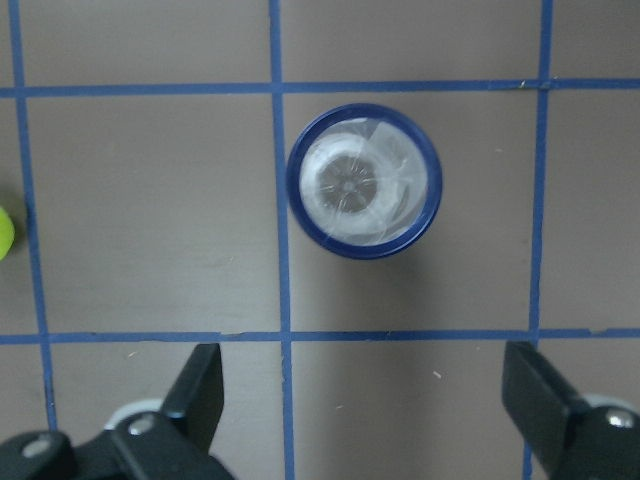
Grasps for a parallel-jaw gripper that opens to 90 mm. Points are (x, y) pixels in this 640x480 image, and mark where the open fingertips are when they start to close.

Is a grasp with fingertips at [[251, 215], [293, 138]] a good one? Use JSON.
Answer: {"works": false, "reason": "finger_hits_object"}

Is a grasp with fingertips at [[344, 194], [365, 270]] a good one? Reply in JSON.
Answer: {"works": true}

